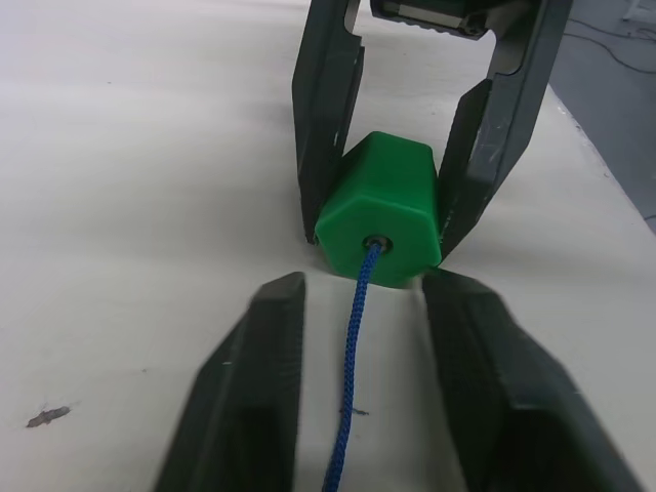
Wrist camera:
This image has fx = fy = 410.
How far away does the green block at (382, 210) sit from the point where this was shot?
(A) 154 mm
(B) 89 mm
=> (B) 89 mm
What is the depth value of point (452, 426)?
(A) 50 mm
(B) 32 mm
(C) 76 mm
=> (C) 76 mm
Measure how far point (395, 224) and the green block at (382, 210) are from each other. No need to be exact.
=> 5 mm
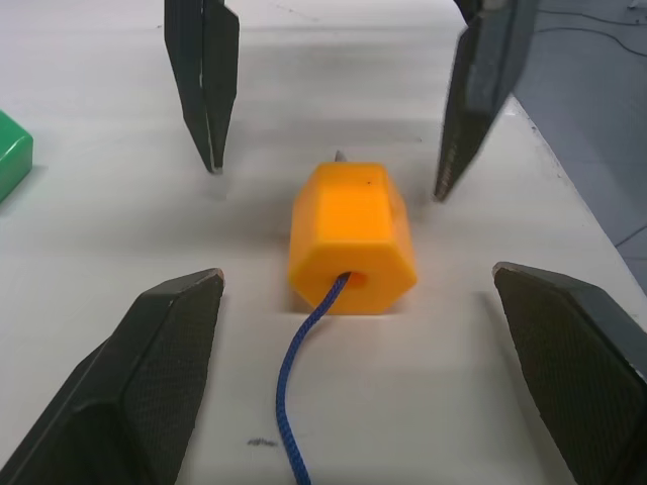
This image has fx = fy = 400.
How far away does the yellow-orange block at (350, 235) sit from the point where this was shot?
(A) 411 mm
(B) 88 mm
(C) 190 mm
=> (B) 88 mm
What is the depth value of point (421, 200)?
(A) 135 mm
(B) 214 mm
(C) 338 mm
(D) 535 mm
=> (A) 135 mm
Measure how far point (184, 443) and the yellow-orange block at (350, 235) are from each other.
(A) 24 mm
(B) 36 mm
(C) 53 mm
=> (C) 53 mm
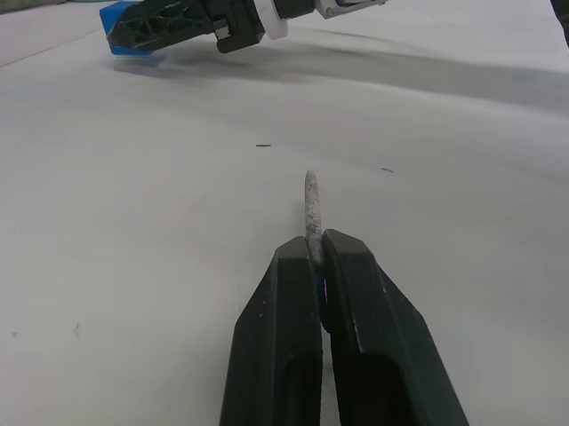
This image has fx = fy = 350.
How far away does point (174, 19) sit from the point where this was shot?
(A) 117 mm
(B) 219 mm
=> (B) 219 mm
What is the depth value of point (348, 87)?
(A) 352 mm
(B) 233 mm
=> (B) 233 mm
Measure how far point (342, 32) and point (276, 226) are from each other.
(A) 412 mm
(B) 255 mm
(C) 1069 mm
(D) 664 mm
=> (B) 255 mm
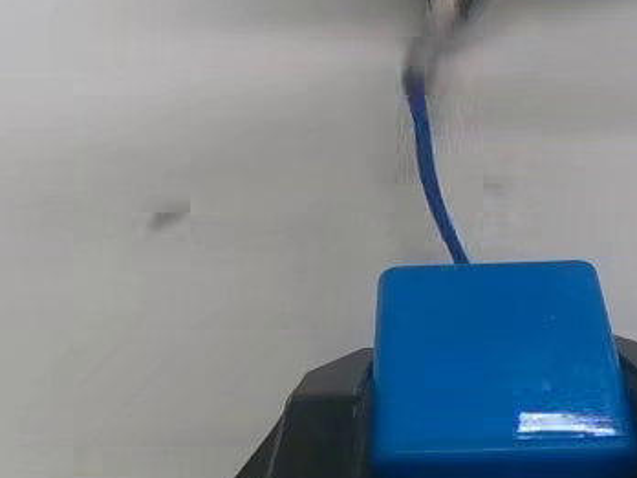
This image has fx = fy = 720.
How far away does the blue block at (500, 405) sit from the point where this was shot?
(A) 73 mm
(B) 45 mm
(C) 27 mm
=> (A) 73 mm
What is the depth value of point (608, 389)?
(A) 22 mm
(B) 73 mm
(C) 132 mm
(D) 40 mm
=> (B) 73 mm
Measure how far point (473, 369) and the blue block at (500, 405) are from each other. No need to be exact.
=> 6 mm
